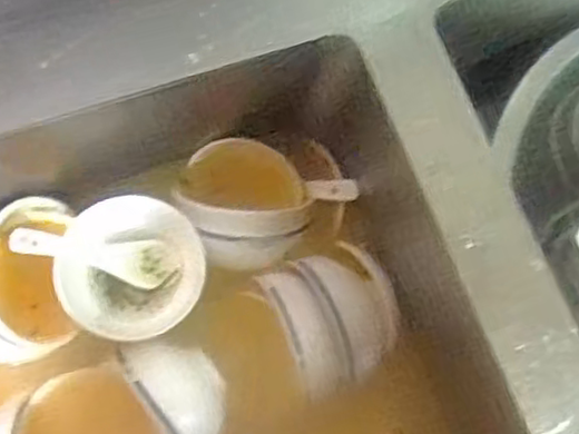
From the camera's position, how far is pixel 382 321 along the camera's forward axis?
577 millimetres

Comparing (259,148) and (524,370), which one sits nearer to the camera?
(524,370)

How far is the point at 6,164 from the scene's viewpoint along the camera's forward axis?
1.857 ft

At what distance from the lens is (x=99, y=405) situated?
1.785 ft

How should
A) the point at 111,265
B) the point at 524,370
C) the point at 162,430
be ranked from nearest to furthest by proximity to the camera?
the point at 524,370 < the point at 162,430 < the point at 111,265

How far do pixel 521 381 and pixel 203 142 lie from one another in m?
0.298

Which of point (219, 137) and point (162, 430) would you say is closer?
point (162, 430)

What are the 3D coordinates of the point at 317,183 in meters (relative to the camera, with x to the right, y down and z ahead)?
(0.022, -0.027, 0.611)

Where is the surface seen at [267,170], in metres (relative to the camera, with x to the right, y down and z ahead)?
(-0.017, -0.037, 0.612)

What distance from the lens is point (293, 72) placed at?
0.589 m

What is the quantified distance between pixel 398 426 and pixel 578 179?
9.52 inches

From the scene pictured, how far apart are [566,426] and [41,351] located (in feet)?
1.141

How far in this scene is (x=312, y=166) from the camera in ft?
2.022

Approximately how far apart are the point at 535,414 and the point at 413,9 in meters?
0.261

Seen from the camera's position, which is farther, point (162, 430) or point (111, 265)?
point (111, 265)

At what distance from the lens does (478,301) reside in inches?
17.96

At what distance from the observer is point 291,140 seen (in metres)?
0.612

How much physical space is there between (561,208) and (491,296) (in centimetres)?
19.3

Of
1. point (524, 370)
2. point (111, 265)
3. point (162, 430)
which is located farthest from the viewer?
point (111, 265)

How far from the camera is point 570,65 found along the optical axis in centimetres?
62.8

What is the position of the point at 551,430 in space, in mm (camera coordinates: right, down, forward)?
(144, 118, 439)

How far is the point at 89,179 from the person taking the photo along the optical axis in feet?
1.961

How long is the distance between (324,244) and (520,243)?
0.597ft
